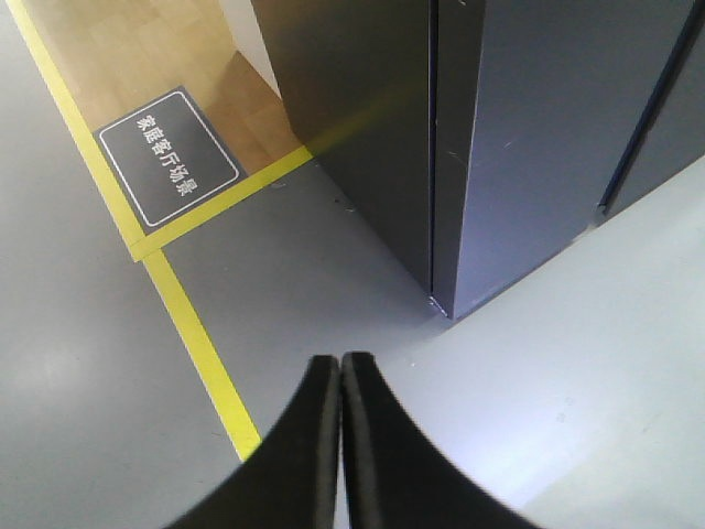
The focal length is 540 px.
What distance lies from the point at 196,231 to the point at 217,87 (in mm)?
468

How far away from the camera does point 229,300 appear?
1.246 m

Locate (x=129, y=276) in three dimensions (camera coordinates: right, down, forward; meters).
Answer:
(-0.509, 0.083, 1.322)

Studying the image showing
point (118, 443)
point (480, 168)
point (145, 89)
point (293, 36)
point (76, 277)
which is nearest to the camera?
point (480, 168)

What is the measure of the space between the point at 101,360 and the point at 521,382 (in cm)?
91.3

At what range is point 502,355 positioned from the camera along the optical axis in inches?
43.16

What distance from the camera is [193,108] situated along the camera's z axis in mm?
1538

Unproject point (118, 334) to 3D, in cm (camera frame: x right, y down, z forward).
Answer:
(-50.8, 21.4, 125.6)

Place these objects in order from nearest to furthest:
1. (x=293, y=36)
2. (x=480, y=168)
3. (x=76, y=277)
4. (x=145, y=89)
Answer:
(x=480, y=168) < (x=293, y=36) < (x=76, y=277) < (x=145, y=89)

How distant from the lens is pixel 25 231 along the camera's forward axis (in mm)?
1441

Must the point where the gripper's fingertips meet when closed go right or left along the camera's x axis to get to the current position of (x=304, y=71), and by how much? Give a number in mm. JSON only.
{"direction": "left", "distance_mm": 63}

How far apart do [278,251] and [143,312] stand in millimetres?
344

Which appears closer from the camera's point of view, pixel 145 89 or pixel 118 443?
pixel 118 443

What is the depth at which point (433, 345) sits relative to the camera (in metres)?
1.127

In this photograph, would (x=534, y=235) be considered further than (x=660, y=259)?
No

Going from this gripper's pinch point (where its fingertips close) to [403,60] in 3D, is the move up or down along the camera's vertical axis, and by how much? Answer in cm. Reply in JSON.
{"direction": "up", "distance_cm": 24.8}

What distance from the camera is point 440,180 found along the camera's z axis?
754 millimetres

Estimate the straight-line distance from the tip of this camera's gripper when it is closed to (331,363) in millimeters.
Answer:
4

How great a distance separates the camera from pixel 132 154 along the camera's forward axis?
150.3 centimetres

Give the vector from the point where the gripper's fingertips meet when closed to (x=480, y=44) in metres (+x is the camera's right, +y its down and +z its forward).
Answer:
(0.135, -0.218, 0.392)

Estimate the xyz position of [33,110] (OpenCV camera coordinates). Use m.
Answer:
(-0.925, -0.401, 1.649)

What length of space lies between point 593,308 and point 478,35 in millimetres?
795

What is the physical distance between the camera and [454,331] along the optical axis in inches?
44.67

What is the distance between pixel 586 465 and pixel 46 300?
1.245 metres

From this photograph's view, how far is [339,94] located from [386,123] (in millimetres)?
146

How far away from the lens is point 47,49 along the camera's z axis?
1775mm

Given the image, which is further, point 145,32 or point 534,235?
point 145,32
